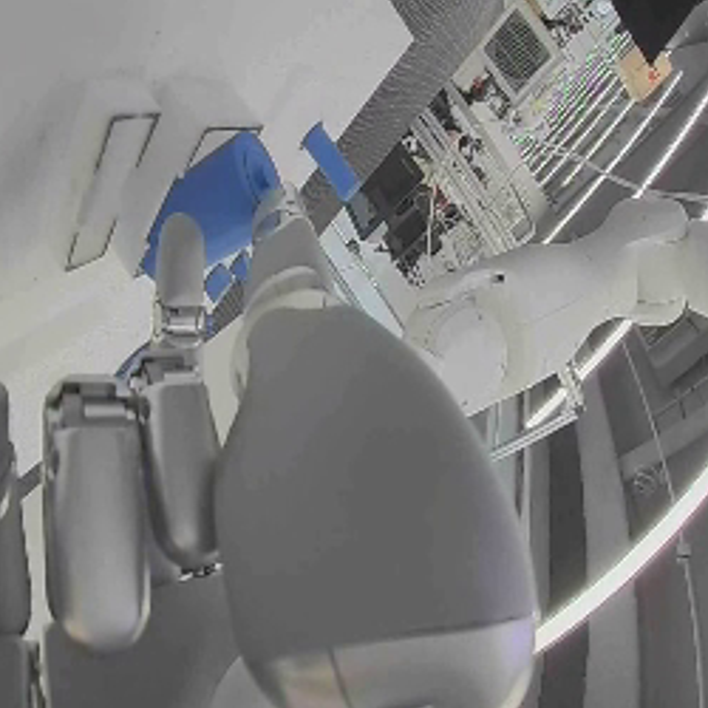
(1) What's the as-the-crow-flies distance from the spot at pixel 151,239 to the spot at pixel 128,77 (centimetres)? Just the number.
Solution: 5.8
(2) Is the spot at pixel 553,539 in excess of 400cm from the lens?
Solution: nope
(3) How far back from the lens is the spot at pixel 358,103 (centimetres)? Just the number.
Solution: 28.5
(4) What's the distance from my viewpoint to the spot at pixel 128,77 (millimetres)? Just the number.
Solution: 85
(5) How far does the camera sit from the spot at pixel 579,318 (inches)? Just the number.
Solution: 15.0
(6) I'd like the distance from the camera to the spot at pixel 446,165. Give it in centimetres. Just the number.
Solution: 129.2
